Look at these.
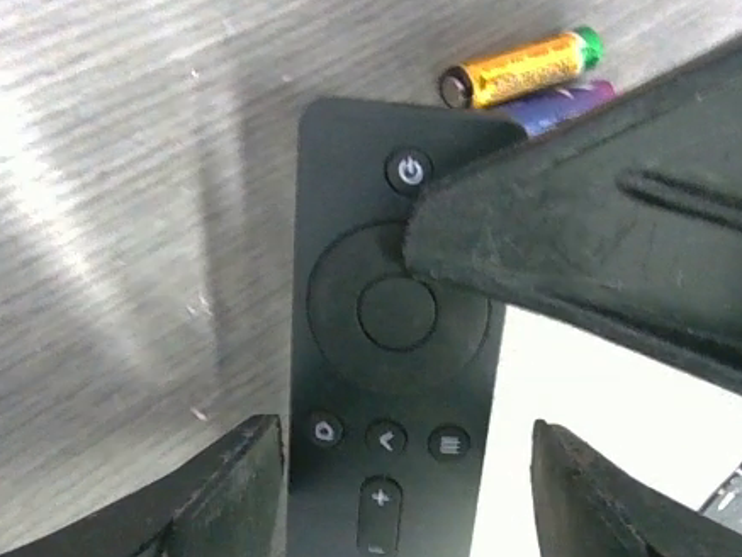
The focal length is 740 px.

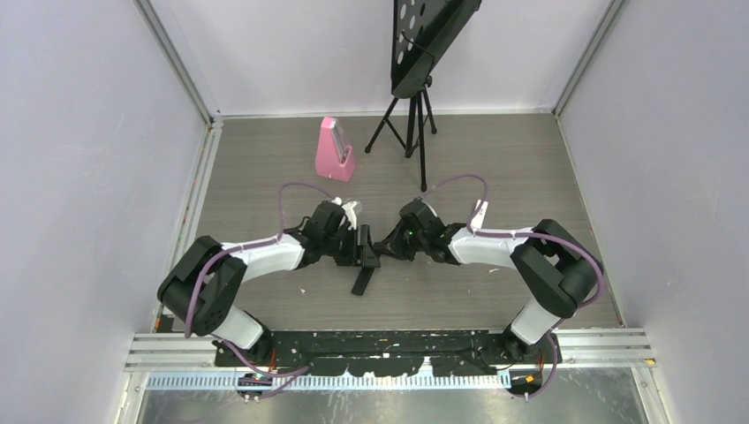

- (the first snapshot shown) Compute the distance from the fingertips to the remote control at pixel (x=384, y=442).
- About 1.3 cm.
